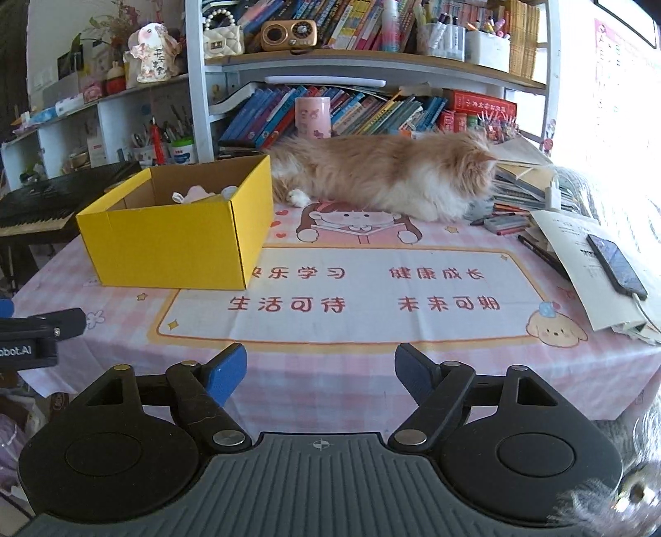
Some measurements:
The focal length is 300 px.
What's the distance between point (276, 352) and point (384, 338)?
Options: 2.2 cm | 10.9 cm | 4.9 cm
10.9 cm
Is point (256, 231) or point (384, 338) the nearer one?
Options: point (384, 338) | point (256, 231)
point (384, 338)
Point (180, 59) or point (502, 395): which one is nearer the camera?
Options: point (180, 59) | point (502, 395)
point (502, 395)
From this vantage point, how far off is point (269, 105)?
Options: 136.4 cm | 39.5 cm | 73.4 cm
73.4 cm
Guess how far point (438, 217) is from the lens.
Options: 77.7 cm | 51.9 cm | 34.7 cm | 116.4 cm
51.9 cm
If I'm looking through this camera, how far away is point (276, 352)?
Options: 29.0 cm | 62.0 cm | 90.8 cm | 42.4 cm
29.0 cm
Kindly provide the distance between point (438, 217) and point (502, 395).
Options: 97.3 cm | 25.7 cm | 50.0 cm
50.0 cm
